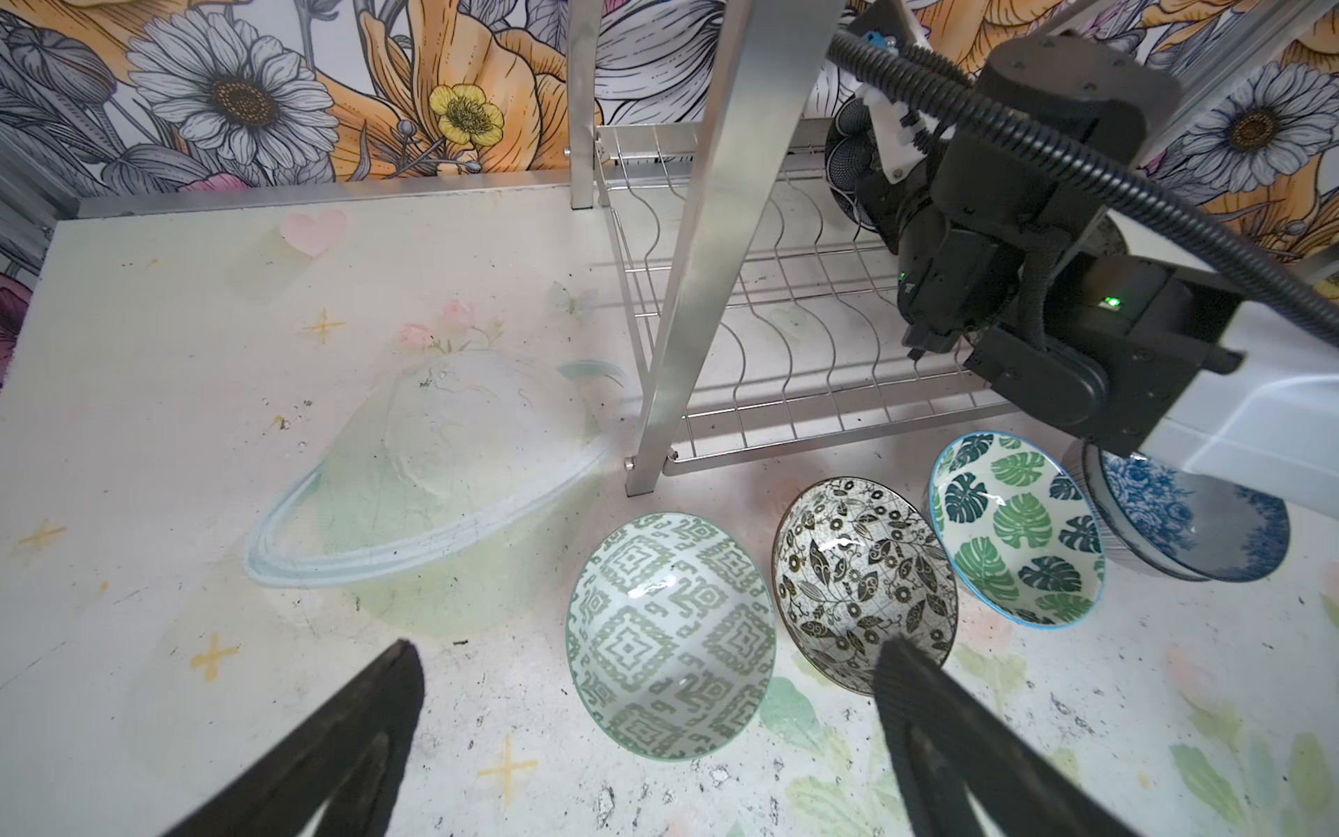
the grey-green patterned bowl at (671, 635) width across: 12.0 cm.
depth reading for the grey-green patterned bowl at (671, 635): 30.8 cm.
